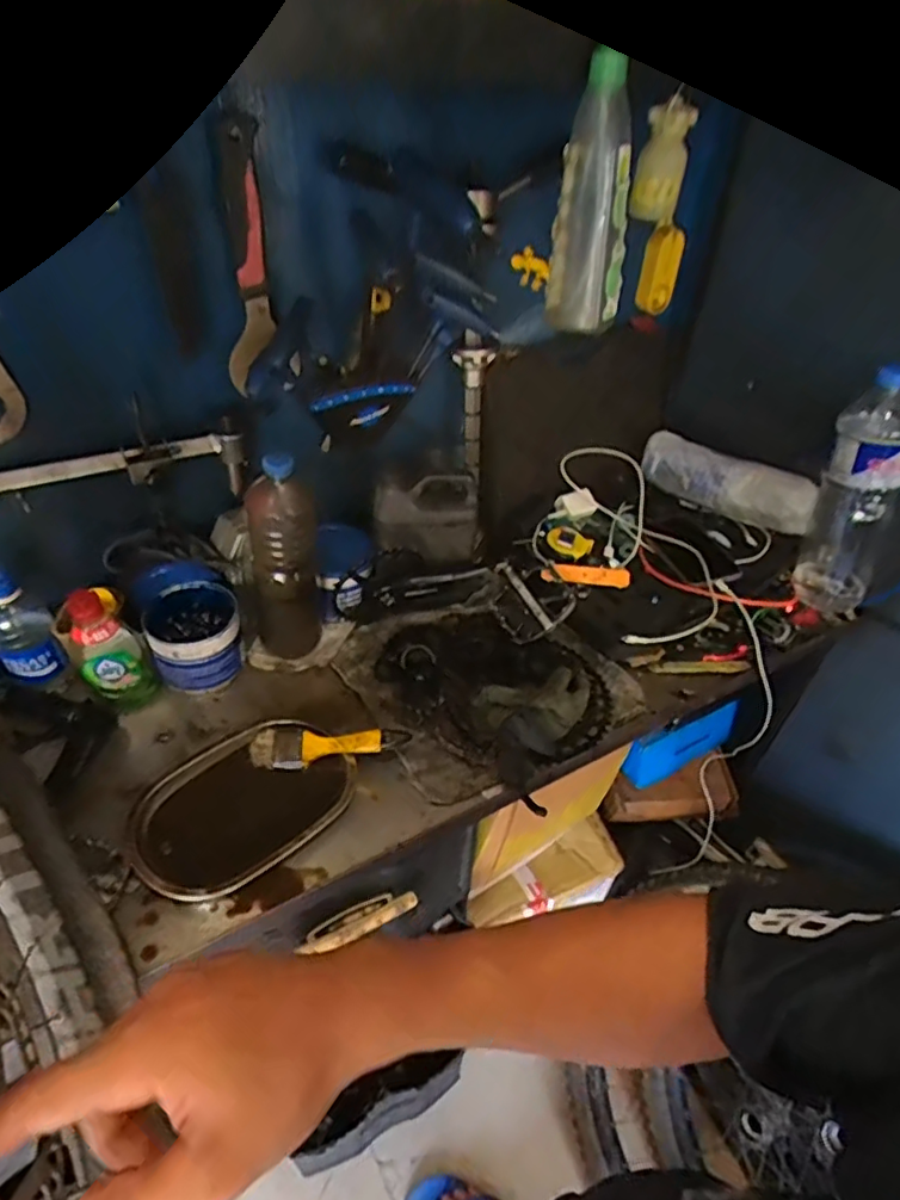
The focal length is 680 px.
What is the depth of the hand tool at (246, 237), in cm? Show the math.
Opposite edges: (230, 113), (245, 394)
Physical size parallel to the image plane ≈ 27.0 cm
Apparent size = √((245 − 230)² + (394 − 113)²) = 281 px
Distance from the camera = focal length × physical size ÷ apparent size = 680 × 27.0 ÷ 281 = 65.3 cm
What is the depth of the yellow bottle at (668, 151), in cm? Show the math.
Opposite edges: (678, 93), (648, 223)
Physical size parallel to the image plane ≈ 11.4 cm
Apparent size = √((678 − 648)² + (223 − 93)²) = 133 px
Distance from the camera = focal length × physical size ÷ apparent size = 680 × 11.4 ÷ 133 = 58.3 cm
